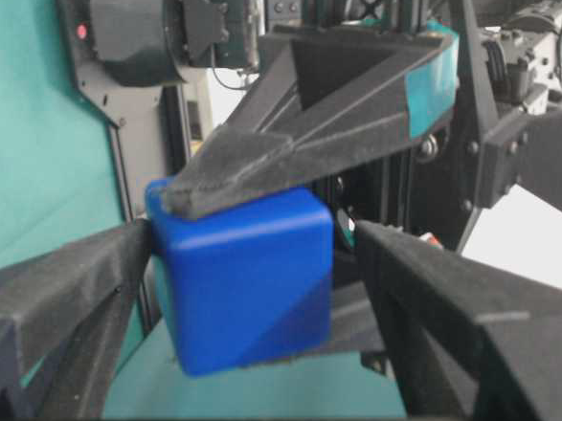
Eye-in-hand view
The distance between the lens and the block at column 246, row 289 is 14.7cm.
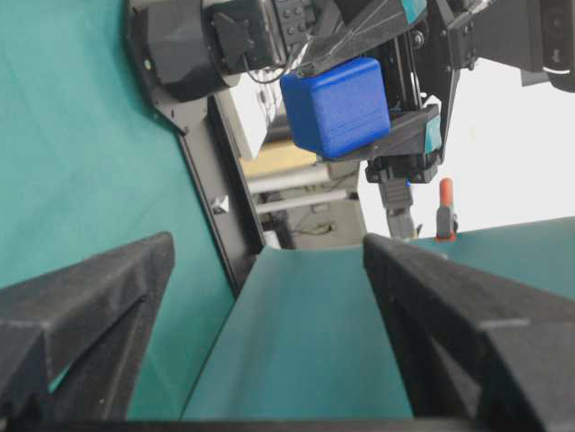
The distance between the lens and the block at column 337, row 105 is 28.6cm.
